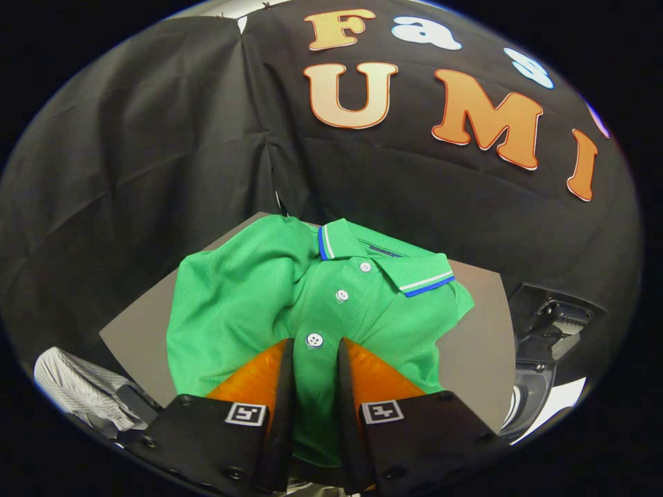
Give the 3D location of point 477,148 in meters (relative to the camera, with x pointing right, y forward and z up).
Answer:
(0.502, 0.549, 0.389)

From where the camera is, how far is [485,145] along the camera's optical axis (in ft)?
1.720

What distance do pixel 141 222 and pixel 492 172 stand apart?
1107 millimetres

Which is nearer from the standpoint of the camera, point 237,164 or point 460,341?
point 460,341

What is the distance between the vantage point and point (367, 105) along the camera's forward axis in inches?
23.76

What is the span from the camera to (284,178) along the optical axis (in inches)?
35.56

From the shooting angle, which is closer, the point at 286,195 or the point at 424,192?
the point at 424,192

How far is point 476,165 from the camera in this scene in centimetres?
59.1

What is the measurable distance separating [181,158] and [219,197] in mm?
216

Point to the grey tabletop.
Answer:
(134, 331)

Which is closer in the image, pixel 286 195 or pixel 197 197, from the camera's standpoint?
pixel 197 197

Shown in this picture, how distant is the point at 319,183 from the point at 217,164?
44.1 centimetres

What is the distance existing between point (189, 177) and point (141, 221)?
0.704 ft

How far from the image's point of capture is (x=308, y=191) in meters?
0.959

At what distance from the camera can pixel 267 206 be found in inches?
35.58

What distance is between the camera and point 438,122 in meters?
0.553

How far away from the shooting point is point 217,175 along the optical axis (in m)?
0.633

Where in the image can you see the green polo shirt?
[255, 304]

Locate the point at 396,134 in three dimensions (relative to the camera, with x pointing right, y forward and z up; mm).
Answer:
(230, 649, 452)
